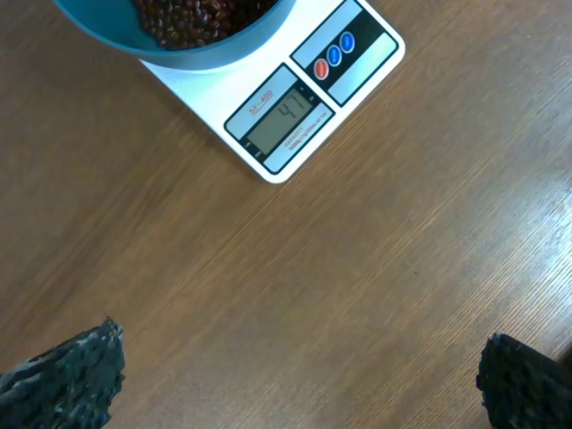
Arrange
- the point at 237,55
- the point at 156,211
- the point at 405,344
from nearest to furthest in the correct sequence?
the point at 237,55 → the point at 405,344 → the point at 156,211

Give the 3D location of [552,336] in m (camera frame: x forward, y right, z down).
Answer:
(0.287, 0.207, 0.095)

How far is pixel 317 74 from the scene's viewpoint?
0.295 meters

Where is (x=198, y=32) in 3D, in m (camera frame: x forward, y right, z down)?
(0.276, -0.061, -0.128)

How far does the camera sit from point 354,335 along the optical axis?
0.299 meters

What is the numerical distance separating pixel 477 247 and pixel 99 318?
30.5cm

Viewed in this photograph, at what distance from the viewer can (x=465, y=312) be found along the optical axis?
293 mm

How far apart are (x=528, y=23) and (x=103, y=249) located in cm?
39.2

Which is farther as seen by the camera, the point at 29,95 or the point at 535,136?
the point at 29,95

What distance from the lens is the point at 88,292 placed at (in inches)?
12.53

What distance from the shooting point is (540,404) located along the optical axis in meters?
0.074

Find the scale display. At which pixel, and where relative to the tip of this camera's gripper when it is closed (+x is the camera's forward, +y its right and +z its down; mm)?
(281, 122), offset (201, -7, -104)

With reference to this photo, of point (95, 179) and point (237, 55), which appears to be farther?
point (95, 179)

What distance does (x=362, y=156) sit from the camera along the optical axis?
30.7cm

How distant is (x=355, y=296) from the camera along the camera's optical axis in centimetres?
30.1

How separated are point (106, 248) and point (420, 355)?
26.3cm

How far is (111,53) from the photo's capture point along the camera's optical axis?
33.1 centimetres

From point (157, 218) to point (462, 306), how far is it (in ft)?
0.825
